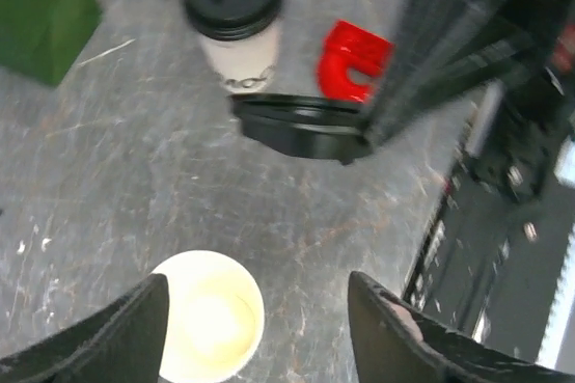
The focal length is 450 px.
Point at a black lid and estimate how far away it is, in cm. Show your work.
Location: (231, 1)
Opposite edges: (185, 7), (280, 7)
Apparent size = 280 - 185 = 95 px
Physical size: about 7.8 cm
Depth = focal length * physical size / apparent size = 450 * 7.8 / 95 = 36.9 cm
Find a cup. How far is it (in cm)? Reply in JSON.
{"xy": [217, 306], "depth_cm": 31.5}
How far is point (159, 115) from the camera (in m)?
0.47
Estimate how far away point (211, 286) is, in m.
0.32
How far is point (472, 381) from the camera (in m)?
0.06
